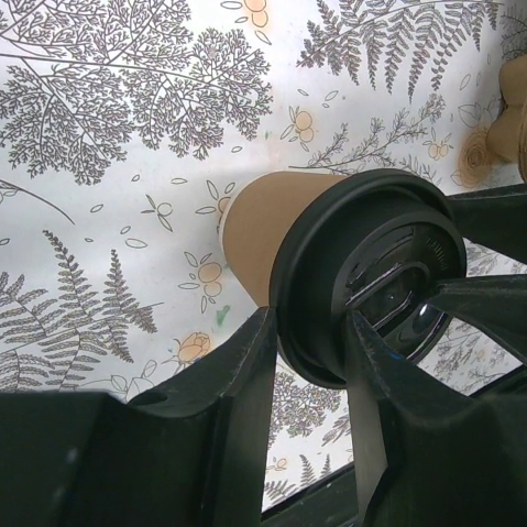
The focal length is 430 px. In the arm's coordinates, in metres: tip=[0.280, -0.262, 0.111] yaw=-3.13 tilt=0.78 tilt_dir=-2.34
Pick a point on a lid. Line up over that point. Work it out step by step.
Lid: pixel (353, 263)
Going straight down, the gripper lands at: (308, 319)
Offset right in the picture ≈ 0.009 m
Offset up in the picture ≈ 0.022 m
Picture right, in the arm's axes = (cos(yaw), sin(yaw)) = (cos(-3.13), sin(-3.13)) = (-1.000, -0.012)
Picture up, in the arm's axes = (-sin(yaw), cos(yaw)) = (0.012, -1.000)
Move = offset right × picture right + offset up × picture up = 0.009 × (-1.000, -0.012) + 0.022 × (0.012, -1.000) = (-0.009, -0.022) m
New position = tip + move = (0.280, -0.262) + (-0.009, -0.022) = (0.271, -0.284) m
Length of the move = √((-0.009)² + (-0.022)²) = 0.024 m
Lined up before the move (within 0.02 m)? 0.024 ≥ 0.02, so no
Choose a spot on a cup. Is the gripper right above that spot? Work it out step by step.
Cup: pixel (259, 231)
Going straight down, the gripper lands at: (308, 319)
Offset right in the picture ≈ 0.004 m
Offset up in the picture ≈ 0.021 m
Picture right, in the arm's axes = (cos(yaw), sin(yaw)) = (cos(-3.13), sin(-3.13)) = (-1.000, -0.012)
Picture up, in the arm's axes = (-sin(yaw), cos(yaw)) = (0.012, -1.000)
Move = offset right × picture right + offset up × picture up = 0.004 × (-1.000, -0.012) + 0.021 × (0.012, -1.000) = (-0.004, -0.021) m
New position = tip + move = (0.280, -0.262) + (-0.004, -0.021) = (0.276, -0.283) m
Length of the move = √((-0.004)² + (-0.021)²) = 0.021 m
Lined up (within 0.02 m)? 0.021 ≥ 0.02, so no
